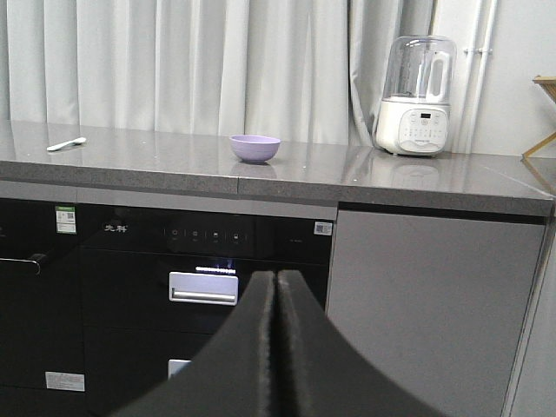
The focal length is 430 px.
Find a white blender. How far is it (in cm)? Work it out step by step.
Pixel: (414, 96)
Opposite edges: (408, 155), (421, 36)
Apparent size = √((421 - 408)² + (155 - 36)²) = 120 px
Real size ≈ 36.9 cm
Distance = focal length × real size / apparent size = 430 × 36.9 / 120 = 132.2 cm
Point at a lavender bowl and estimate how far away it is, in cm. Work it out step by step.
Pixel: (254, 148)
Opposite edges: (231, 148), (278, 148)
Apparent size = 278 - 231 = 47 px
Real size ≈ 11.9 cm
Distance = focal length × real size / apparent size = 430 × 11.9 / 47 = 108.9 cm
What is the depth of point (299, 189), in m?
0.96
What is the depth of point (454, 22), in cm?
146.8
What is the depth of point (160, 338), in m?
1.09
